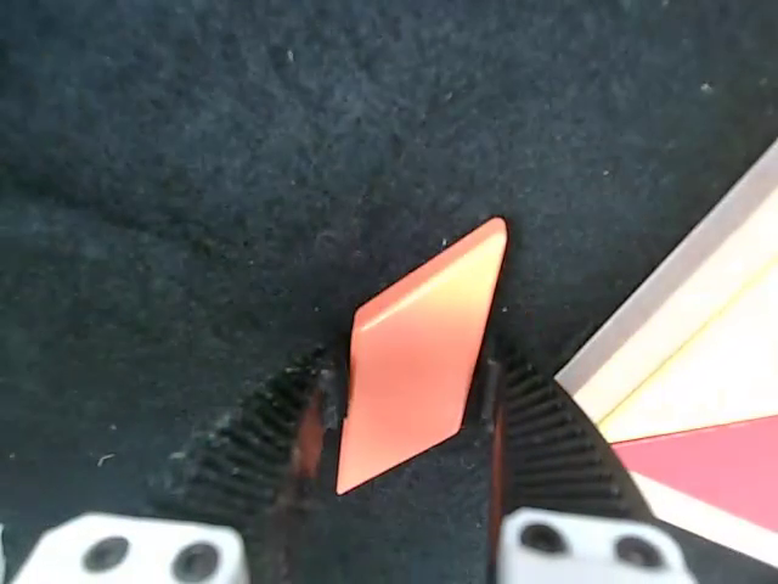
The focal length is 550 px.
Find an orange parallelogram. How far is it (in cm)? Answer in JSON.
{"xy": [417, 335], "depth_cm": 11.2}
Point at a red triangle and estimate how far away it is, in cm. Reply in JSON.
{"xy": [722, 465], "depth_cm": 12.8}
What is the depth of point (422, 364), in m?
0.115
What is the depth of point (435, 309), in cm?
10.9
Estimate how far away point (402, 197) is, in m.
0.101
